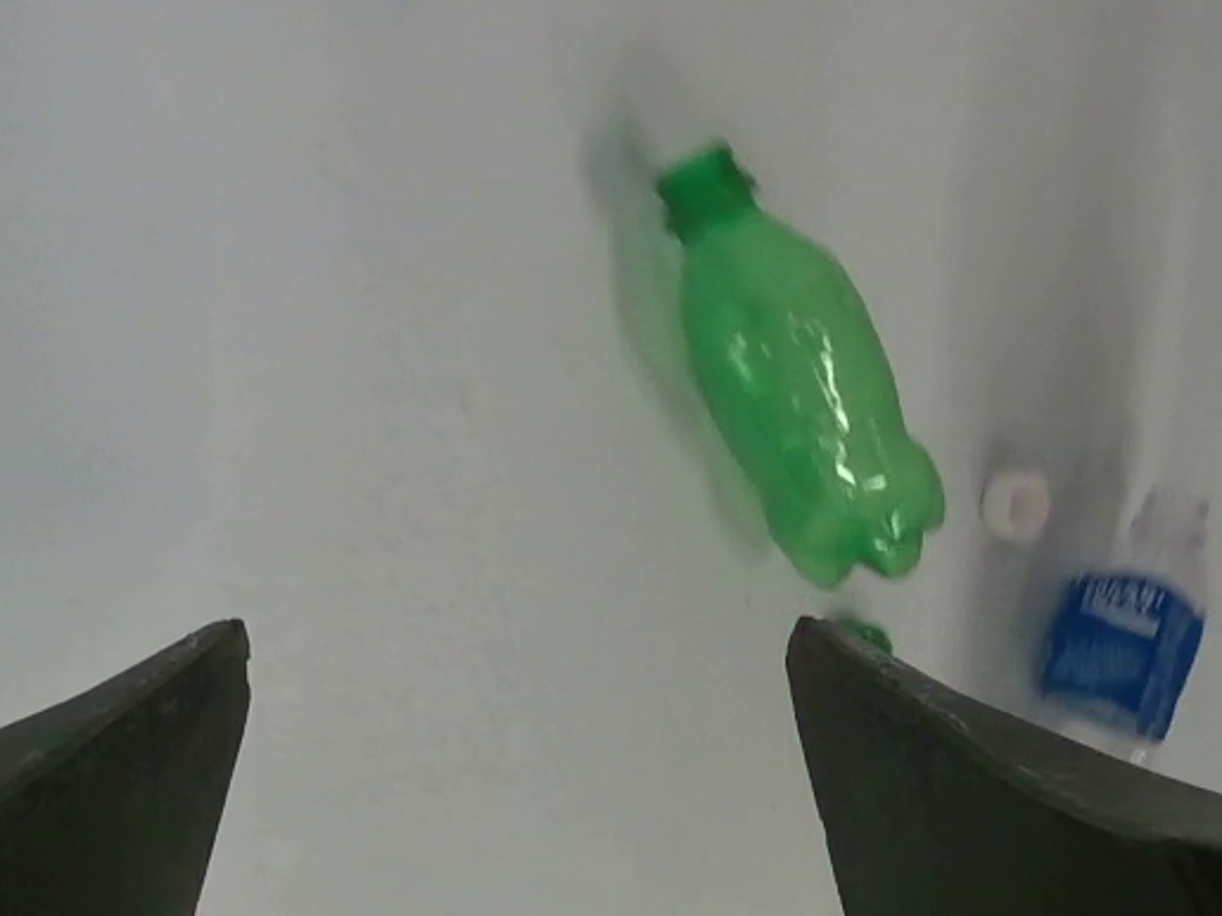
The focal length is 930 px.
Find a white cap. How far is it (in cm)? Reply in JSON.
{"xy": [1019, 497], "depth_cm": 42.7}
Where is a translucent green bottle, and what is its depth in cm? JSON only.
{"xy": [786, 354], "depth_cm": 29.4}
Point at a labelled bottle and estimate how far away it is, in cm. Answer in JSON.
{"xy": [1128, 627], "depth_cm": 42.1}
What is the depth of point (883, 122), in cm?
37.1
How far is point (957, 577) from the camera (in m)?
0.426
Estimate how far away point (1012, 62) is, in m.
0.405
